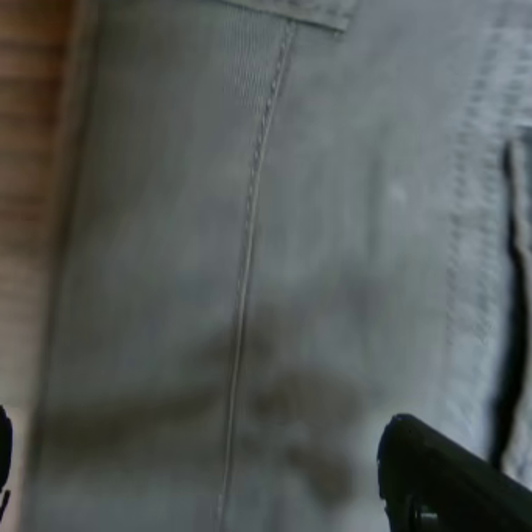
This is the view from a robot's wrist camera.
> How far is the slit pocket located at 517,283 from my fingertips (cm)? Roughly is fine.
11
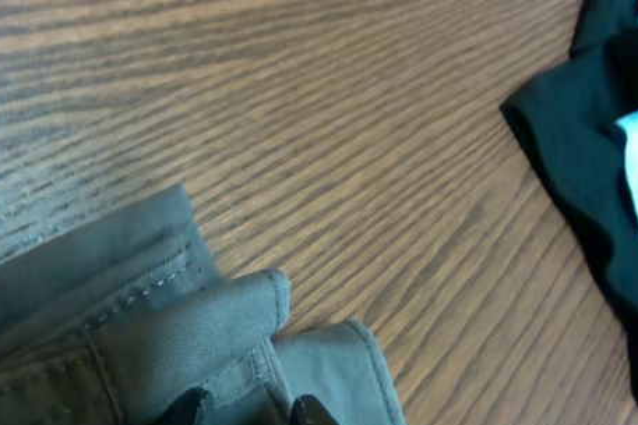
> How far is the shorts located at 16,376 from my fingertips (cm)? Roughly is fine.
5
